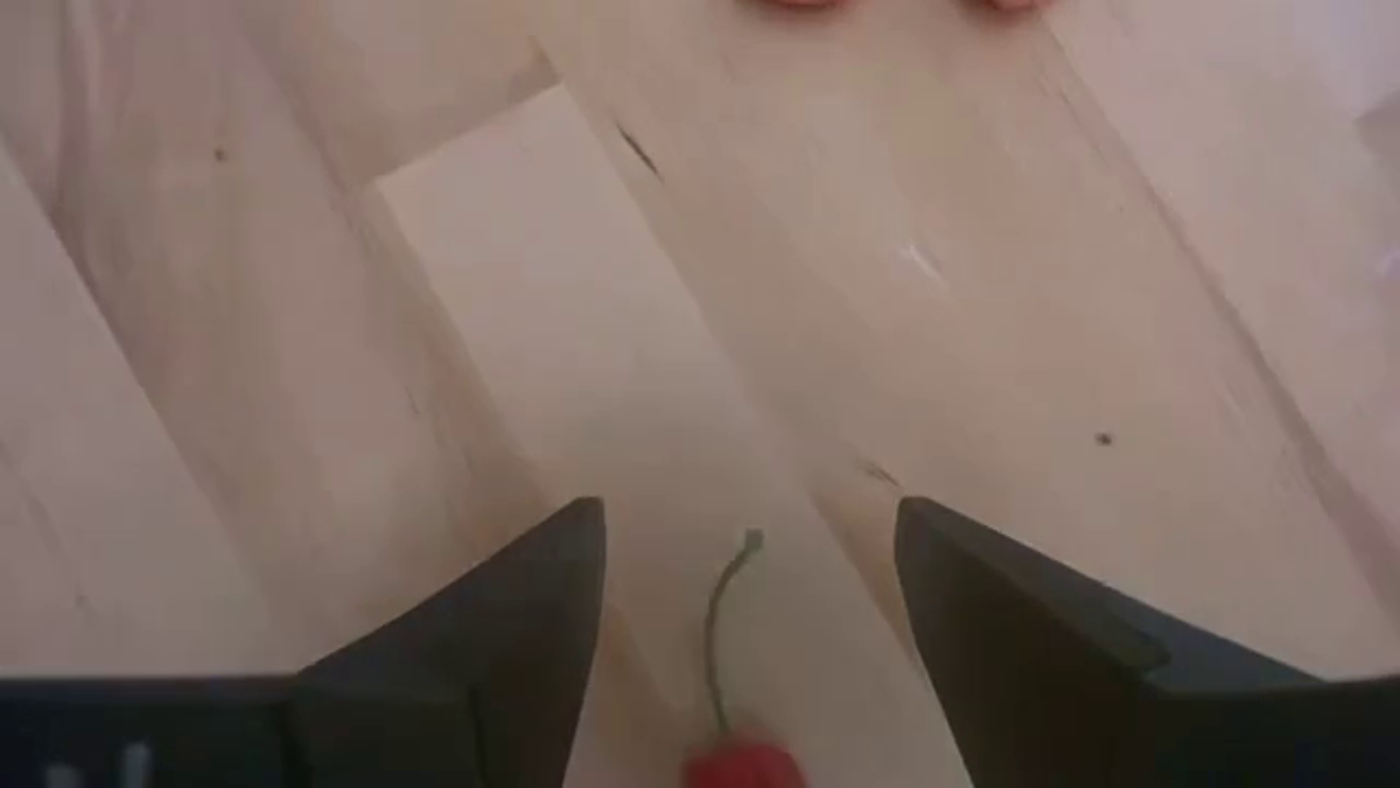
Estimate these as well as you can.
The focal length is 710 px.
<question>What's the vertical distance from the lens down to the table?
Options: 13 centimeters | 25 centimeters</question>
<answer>13 centimeters</answer>
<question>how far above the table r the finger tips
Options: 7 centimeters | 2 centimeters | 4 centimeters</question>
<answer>2 centimeters</answer>
